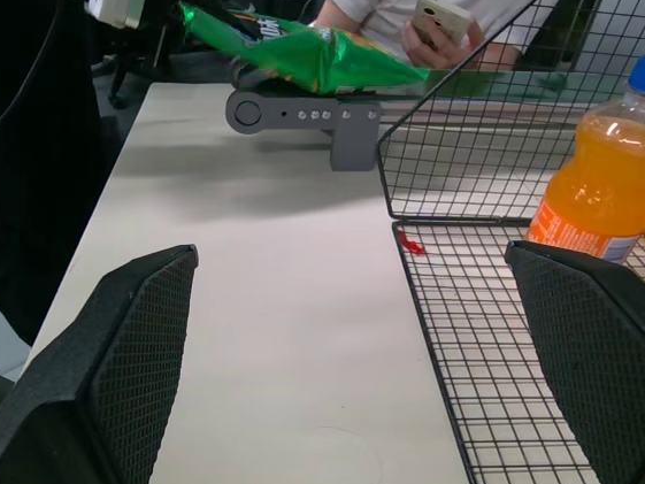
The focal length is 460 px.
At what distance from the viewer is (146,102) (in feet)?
1.75

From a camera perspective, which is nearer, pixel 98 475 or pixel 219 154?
pixel 98 475

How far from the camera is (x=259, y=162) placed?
435mm

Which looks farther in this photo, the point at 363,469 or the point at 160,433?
the point at 363,469

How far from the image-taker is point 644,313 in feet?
0.22

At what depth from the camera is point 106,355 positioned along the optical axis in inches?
2.40

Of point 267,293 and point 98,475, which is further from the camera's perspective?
point 267,293

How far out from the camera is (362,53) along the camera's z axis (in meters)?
0.38

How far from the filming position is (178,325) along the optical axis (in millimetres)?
87

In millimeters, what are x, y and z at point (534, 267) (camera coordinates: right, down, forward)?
(42, 5, 92)

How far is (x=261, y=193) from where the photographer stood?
0.40m

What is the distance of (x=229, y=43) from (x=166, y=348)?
1.057 ft

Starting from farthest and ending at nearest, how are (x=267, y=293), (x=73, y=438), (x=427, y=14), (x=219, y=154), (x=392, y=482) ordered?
(x=427, y=14) > (x=219, y=154) > (x=267, y=293) > (x=392, y=482) > (x=73, y=438)

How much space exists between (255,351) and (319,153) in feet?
0.82

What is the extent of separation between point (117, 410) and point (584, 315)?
0.244 feet

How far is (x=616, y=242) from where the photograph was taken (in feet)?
0.92

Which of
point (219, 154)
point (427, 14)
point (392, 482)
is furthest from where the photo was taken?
point (427, 14)

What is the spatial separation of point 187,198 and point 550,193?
27.5 cm

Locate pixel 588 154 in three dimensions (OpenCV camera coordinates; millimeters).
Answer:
(153, -50, 262)

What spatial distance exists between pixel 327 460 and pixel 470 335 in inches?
4.87

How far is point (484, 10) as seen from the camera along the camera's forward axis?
0.84 meters

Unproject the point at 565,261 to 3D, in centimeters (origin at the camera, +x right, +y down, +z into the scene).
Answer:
(4.4, 0.3, 8.3)

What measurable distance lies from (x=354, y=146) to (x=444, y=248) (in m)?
0.13
